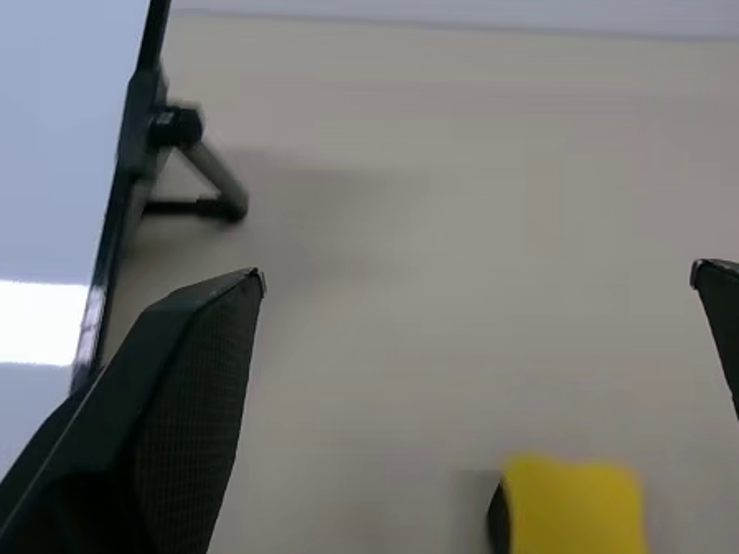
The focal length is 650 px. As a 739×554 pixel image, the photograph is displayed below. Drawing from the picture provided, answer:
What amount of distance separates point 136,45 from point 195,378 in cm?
16.3

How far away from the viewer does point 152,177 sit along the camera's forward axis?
20.4 cm

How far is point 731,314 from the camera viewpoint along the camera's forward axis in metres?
0.09

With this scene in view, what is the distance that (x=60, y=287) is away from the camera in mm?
186

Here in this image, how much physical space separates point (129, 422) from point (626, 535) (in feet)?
0.46

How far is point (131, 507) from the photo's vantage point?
63 mm

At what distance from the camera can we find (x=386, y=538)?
17.9 centimetres

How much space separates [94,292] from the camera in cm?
18.6

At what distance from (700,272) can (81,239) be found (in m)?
0.16

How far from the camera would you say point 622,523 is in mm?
164

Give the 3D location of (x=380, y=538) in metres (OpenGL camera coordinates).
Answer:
(0.003, -0.070, -0.178)

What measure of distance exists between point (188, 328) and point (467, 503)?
0.13 m

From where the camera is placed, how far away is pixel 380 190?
31.0 centimetres

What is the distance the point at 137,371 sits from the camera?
6.9 centimetres

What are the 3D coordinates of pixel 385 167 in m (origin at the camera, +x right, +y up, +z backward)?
(0.008, 0.055, -0.327)

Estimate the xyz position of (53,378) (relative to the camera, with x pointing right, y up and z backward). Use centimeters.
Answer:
(-8.3, -2.7, -18.0)
